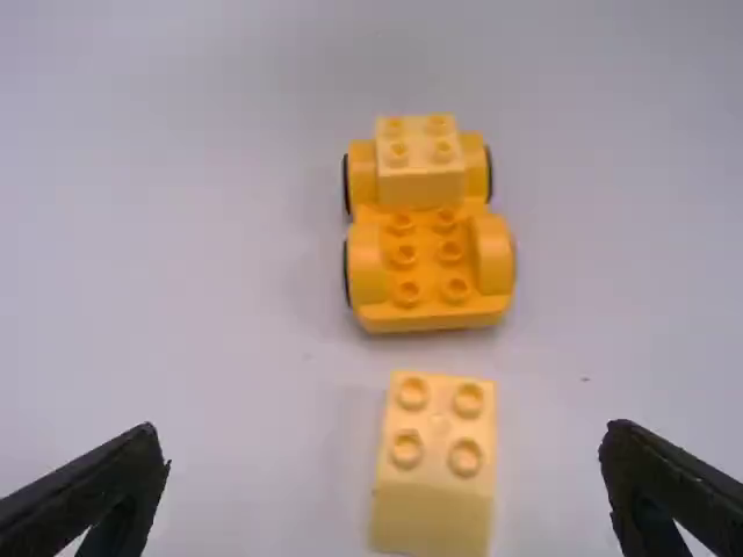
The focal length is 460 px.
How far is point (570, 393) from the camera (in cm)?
15.3
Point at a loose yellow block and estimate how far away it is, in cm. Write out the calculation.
Location: (435, 465)
Opposite edges: (377, 461), (495, 470)
Size in the image = sqrt((495 - 377)**2 + (470 - 461)**2) = 118 px
True size ~ 3.2 cm
Depth = focal length * true size / size in the image = 460 * 3.2 / 118 = 12.5 cm
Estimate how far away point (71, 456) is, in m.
0.150
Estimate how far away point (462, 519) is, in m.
0.120
